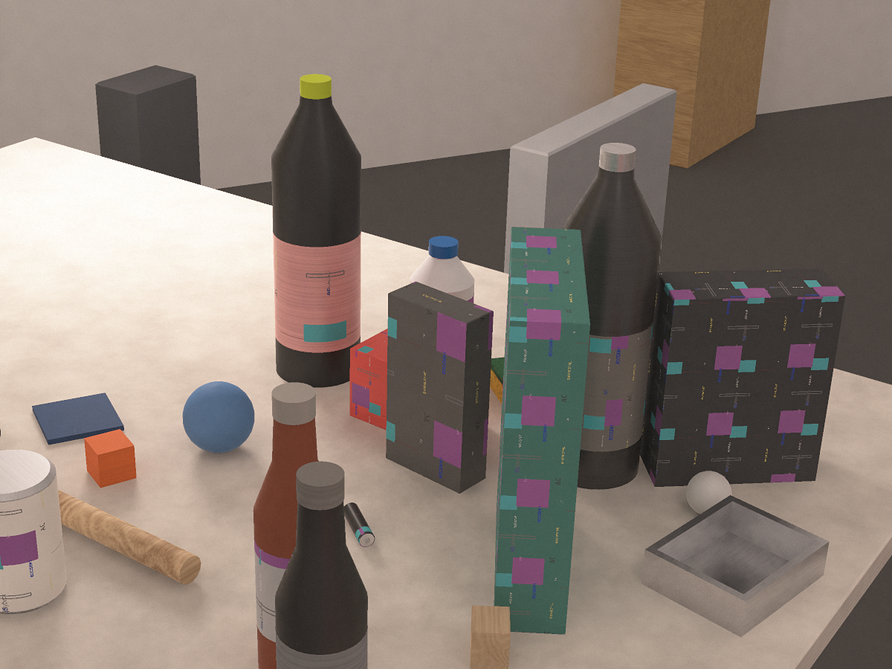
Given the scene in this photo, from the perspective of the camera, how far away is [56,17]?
3.683 meters

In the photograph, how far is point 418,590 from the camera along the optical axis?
1.199 metres

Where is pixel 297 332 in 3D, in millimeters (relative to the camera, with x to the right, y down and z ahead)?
(-149, -2, 1485)

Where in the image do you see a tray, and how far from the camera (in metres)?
(734, 564), 1.241 metres

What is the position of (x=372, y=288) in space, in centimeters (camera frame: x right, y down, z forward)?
(-8.6, -5.5, 173.6)

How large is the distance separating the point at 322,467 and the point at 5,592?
1.184ft

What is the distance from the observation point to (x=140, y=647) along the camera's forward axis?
112.4 cm

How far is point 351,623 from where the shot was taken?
0.940 meters

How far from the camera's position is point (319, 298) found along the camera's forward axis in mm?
1465

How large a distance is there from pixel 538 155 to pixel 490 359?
3.881 ft

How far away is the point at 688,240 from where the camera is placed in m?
3.831

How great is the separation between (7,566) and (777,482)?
0.686 metres

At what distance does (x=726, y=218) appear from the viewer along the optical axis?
397.9 cm

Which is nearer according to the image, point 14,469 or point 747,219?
point 14,469

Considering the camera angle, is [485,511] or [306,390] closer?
[306,390]

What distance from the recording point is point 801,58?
15.846 ft

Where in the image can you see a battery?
(358, 525)

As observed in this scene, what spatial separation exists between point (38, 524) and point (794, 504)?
659 millimetres

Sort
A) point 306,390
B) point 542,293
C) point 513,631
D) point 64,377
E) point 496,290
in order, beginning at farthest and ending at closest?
point 496,290 > point 64,377 > point 513,631 > point 542,293 > point 306,390
